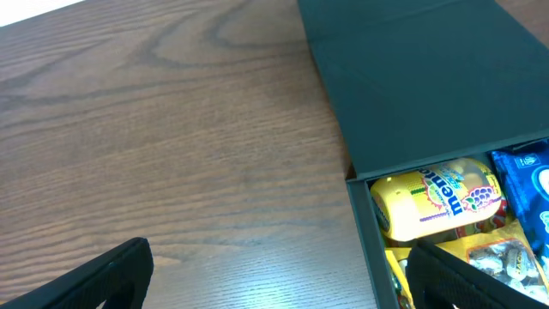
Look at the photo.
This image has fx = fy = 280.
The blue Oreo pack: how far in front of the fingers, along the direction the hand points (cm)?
15.0cm.
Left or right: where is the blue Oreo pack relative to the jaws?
Right.
